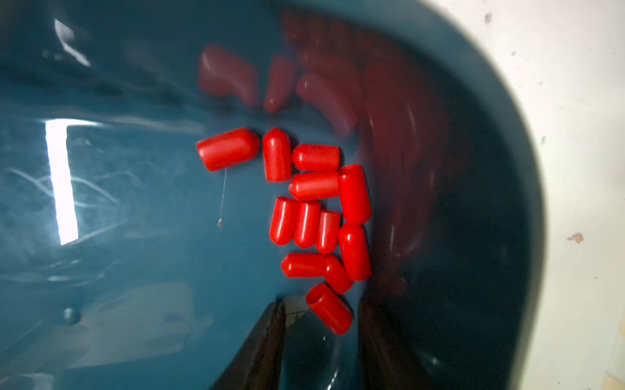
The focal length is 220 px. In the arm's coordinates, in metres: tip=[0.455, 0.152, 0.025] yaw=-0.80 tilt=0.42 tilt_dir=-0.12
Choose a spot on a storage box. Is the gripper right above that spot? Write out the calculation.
Storage box: pixel (135, 202)
Going straight down, the gripper lands at: (313, 310)
Error right in the picture ≈ -0.064 m
Error up in the picture ≈ 0.049 m
Picture right, in the arm's axes = (cos(yaw), sin(yaw)) = (cos(-0.80), sin(-0.80)) = (0.697, -0.717)
Picture up, in the arm's axes = (-sin(yaw), cos(yaw)) = (0.717, 0.697)
Move = error right · picture right + error up · picture up = -0.064 · (0.697, -0.717) + 0.049 · (0.717, 0.697) = (-0.009, 0.080) m
Target = tip + move = (0.455, 0.152) + (-0.009, 0.080) = (0.446, 0.232) m
Distance to move = √((-0.009)² + 0.080²) = 0.081 m
Lined up (within 0.02 m)? 0.081 ≥ 0.02, so no
